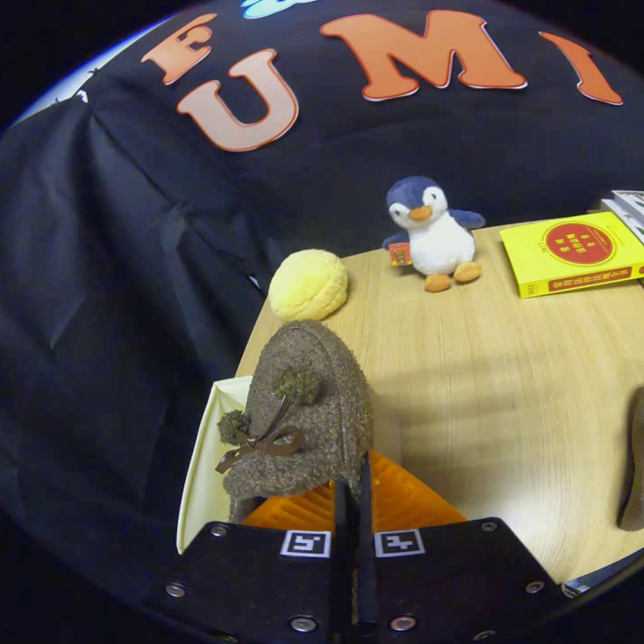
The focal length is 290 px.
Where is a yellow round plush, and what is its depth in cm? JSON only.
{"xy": [309, 284], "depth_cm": 51.6}
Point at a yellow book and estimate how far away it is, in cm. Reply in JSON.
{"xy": [574, 255], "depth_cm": 37.4}
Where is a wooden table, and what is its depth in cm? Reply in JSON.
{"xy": [516, 385], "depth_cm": 34.9}
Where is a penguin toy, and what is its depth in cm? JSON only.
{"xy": [434, 234], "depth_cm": 45.7}
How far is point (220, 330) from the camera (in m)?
0.956
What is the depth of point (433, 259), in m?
0.482
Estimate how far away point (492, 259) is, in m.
0.507
